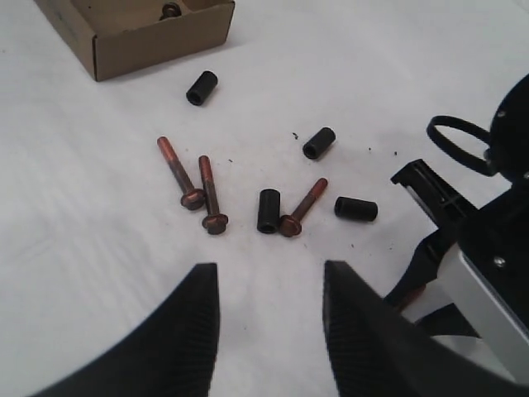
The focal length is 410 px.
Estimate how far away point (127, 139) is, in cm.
34.2
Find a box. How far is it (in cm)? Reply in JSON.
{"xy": [165, 41], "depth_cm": 38.1}
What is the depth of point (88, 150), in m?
0.324
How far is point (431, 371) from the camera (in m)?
0.065
